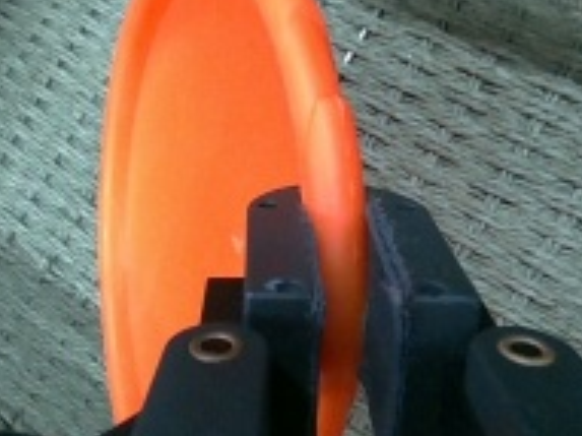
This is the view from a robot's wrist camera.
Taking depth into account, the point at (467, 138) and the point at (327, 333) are 17.3 cm apart.
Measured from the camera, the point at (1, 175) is 30.8 cm away.
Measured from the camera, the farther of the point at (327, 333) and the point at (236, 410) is the point at (327, 333).
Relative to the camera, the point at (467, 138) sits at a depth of 24.4 cm.
